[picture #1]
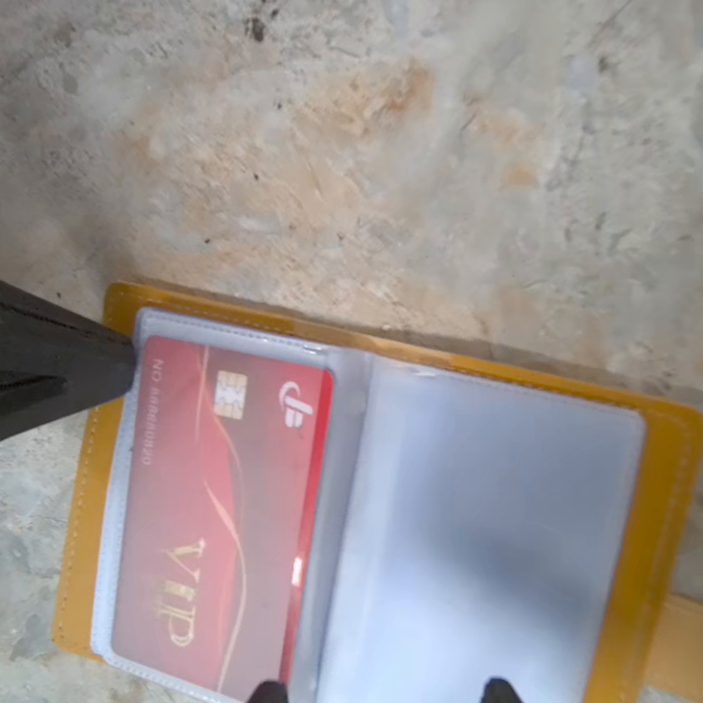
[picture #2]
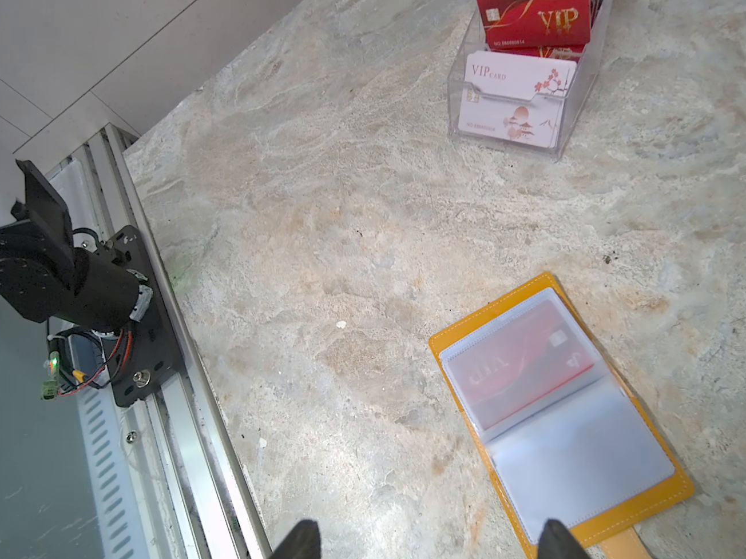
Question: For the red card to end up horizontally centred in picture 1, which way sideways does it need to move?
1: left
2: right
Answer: 2

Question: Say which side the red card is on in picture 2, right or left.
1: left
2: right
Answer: 2

